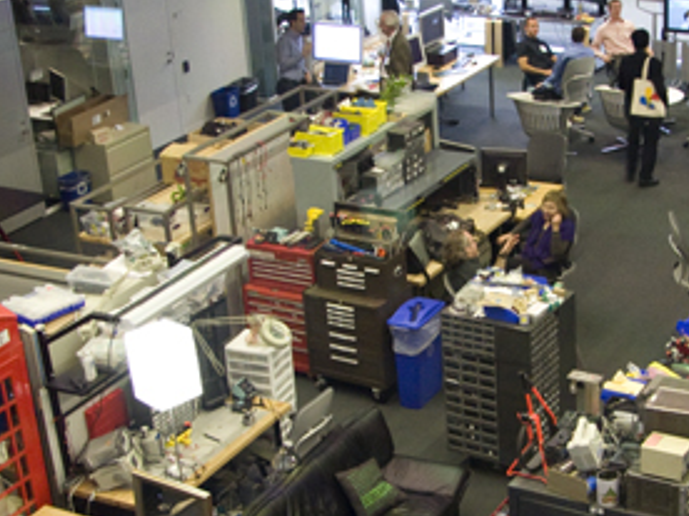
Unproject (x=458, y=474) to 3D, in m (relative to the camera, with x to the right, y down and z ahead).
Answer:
(0.65, 1.25, 7.23)

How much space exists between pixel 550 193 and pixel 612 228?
206cm

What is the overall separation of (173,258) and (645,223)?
17.2 feet

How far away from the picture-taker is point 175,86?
44.1 ft

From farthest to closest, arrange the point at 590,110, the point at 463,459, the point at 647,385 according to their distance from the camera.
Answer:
1. the point at 590,110
2. the point at 463,459
3. the point at 647,385

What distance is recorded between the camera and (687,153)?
13261 mm

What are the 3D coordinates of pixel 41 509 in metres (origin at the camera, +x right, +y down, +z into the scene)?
(-1.55, 1.30, 6.67)

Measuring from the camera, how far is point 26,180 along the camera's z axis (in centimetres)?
1233

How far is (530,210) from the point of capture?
1007cm

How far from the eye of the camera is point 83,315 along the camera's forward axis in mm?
6804

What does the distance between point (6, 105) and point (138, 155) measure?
1347 mm

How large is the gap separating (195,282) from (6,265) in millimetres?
1236

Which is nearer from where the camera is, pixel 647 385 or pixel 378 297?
pixel 647 385

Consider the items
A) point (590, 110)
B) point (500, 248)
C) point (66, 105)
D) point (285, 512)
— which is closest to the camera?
point (285, 512)

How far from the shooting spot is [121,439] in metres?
6.90

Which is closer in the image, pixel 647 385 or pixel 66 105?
pixel 647 385

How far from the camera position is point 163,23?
13066 mm

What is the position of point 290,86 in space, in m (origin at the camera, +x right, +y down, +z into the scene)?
(-0.55, -1.83, 13.85)

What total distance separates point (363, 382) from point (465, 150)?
2.40m

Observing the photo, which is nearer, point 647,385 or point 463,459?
point 647,385

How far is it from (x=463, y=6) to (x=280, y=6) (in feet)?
7.38

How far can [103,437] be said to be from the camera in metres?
6.90

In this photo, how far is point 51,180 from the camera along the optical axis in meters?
12.7
